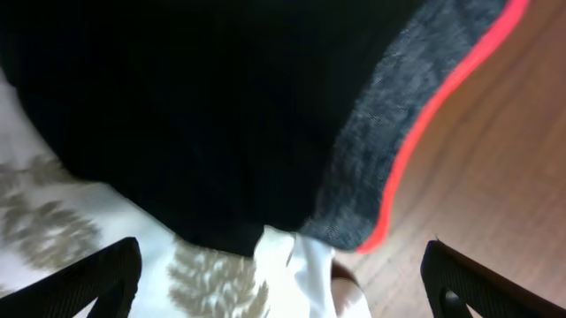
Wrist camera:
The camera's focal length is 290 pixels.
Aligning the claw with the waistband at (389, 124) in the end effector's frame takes 2 inches right and 1 inch up.
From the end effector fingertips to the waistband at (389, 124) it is 3 inches.
